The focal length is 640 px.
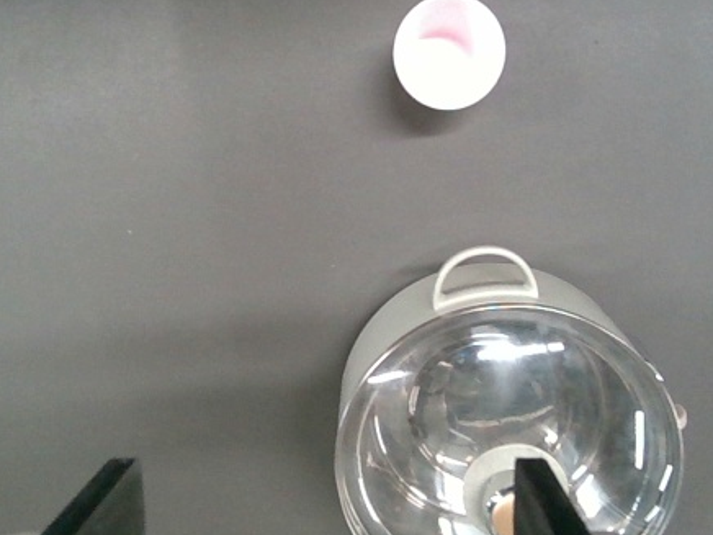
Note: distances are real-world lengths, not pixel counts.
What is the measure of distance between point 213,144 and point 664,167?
37.9 centimetres

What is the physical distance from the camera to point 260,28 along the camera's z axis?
1.684 feet

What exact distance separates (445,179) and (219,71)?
20.8 centimetres

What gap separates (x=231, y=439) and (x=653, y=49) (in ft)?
1.631

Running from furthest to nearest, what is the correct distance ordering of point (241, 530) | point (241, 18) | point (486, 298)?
point (241, 530) > point (241, 18) > point (486, 298)

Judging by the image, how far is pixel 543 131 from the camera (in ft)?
1.713

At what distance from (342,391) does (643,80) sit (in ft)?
1.163

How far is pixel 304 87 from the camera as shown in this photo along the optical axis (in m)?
0.522

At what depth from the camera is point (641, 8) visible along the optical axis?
19.63 inches

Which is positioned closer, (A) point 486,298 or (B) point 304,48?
(A) point 486,298

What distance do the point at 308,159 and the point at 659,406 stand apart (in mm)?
331

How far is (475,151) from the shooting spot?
1.732 ft

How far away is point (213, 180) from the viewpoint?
541 millimetres

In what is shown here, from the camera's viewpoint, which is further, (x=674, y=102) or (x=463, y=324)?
(x=674, y=102)

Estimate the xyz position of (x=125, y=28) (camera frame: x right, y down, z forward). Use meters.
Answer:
(-0.191, -0.197, 0.517)

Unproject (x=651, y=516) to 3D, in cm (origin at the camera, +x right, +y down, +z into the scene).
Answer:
(22.8, 19.2, 48.8)

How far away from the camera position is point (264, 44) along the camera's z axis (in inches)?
20.31

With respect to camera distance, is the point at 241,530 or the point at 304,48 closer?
the point at 304,48

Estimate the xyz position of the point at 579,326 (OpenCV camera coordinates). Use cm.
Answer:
(15.2, 4.0, 42.9)

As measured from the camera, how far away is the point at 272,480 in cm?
59.9

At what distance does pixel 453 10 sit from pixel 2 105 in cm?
38.4

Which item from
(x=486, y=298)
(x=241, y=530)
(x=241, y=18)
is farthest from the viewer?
(x=241, y=530)

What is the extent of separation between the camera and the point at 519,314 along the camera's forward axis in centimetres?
43.3
